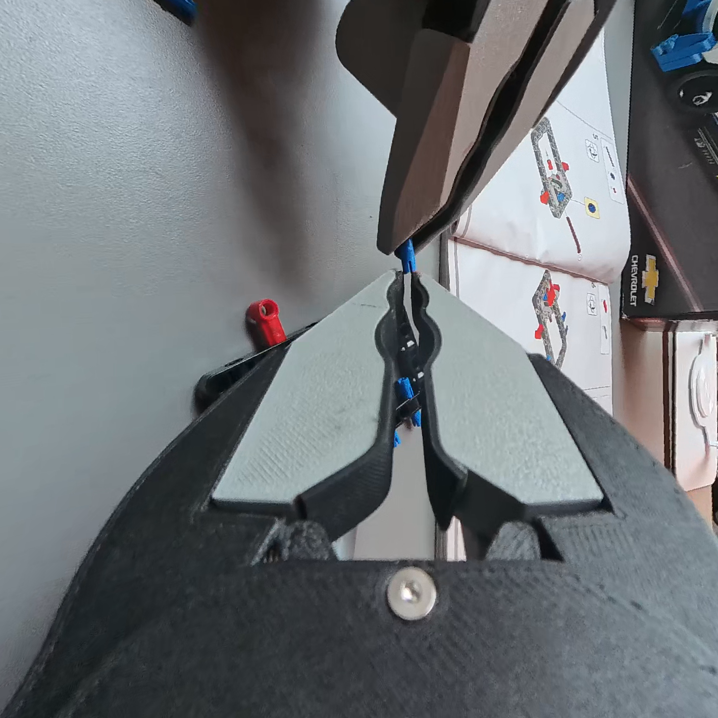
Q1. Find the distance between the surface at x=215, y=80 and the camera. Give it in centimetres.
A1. 13.8 centimetres.

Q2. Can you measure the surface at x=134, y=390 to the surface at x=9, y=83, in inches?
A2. 3.4 inches.

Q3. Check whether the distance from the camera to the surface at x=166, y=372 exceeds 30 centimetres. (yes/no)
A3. No.

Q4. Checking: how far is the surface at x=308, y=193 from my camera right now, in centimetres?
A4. 15.9 centimetres.

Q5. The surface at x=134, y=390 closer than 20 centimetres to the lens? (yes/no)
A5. Yes.

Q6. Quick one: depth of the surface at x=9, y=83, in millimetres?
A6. 111 millimetres.

